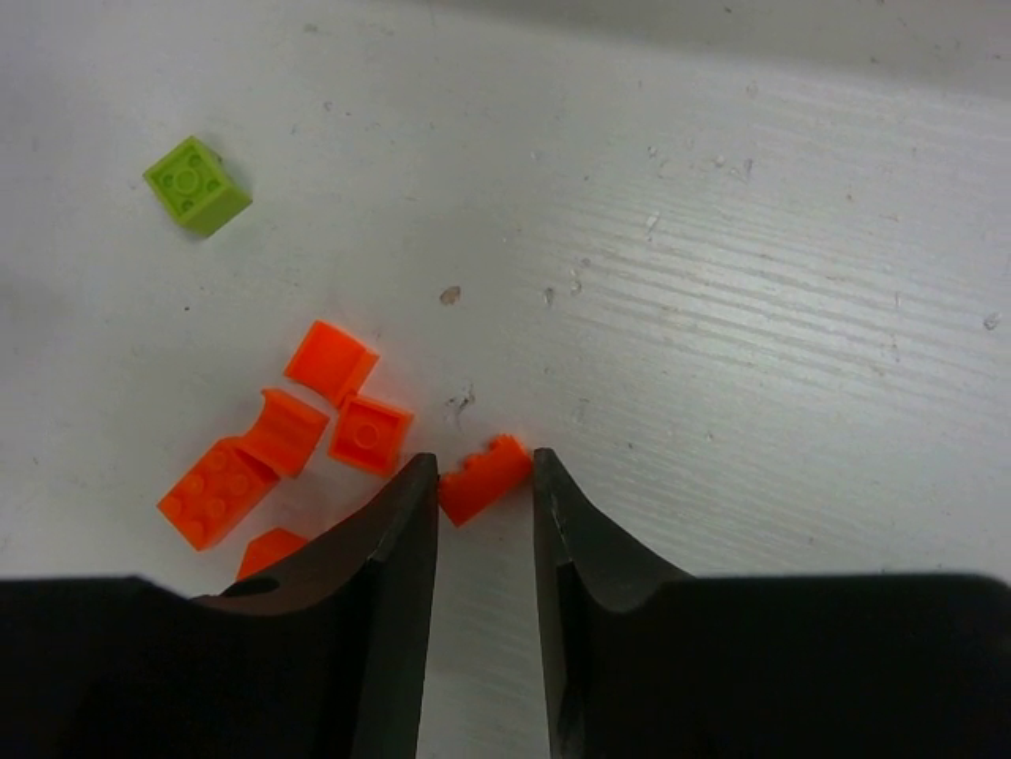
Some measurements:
- Trading the positions of the orange-red lego @ (499, 470) and the lime green lego @ (191, 182), which of them, the orange-red lego @ (499, 470) or the lime green lego @ (191, 182), moves to the left?
- The orange-red lego.
- Seen through the front of a slide of this image, which side holds the lime green lego @ (191, 182), left or right?
- Left.
